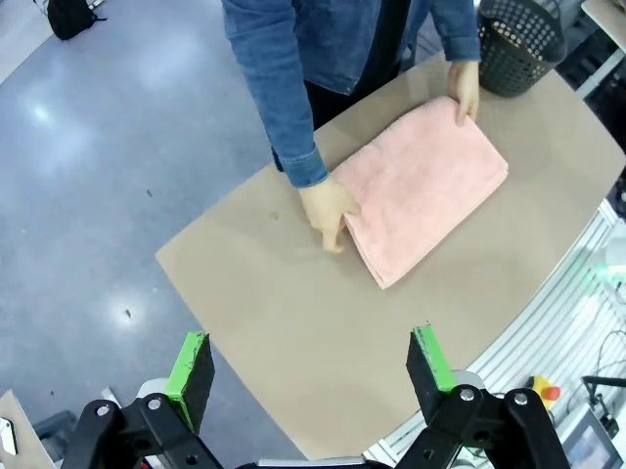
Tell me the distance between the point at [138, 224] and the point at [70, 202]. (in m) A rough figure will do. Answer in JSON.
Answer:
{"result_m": 0.5}
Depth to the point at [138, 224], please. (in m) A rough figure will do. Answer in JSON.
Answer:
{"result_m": 1.7}
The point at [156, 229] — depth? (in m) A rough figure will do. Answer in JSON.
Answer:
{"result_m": 1.7}
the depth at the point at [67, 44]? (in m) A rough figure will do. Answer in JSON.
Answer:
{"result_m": 2.0}
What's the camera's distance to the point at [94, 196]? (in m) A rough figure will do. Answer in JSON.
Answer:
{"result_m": 1.7}
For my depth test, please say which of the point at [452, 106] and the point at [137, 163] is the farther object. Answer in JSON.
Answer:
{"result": "point at [137, 163]"}
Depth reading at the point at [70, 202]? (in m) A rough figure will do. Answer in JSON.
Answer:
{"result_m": 1.7}
